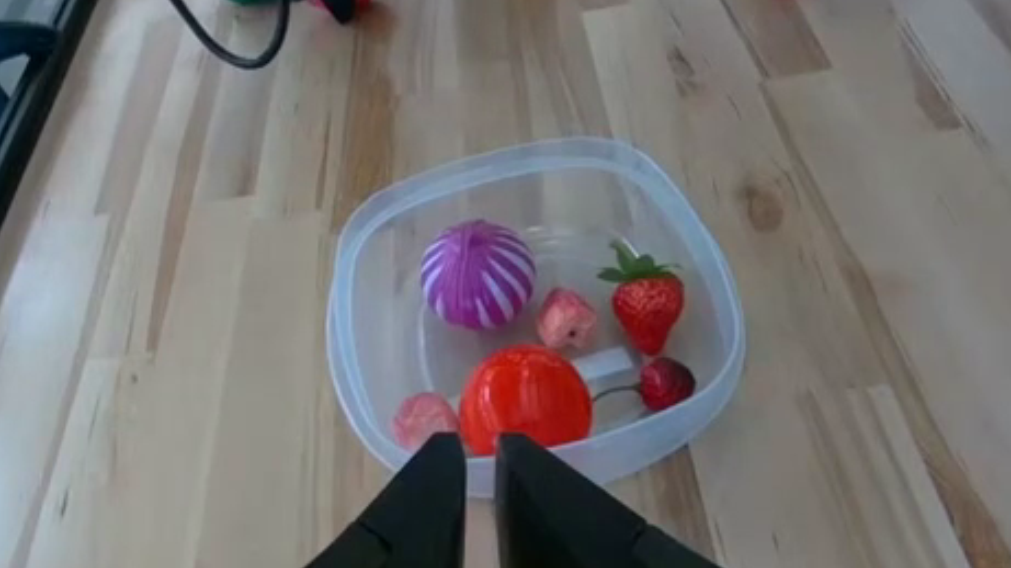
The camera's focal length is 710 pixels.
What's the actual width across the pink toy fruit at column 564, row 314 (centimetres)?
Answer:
2.6 centimetres wide.
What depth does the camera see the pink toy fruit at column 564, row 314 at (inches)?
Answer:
Depth: 13.0 inches.
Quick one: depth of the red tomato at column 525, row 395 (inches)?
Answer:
Depth: 11.5 inches.
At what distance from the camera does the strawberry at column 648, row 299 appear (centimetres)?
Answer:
About 32.0 centimetres from the camera.
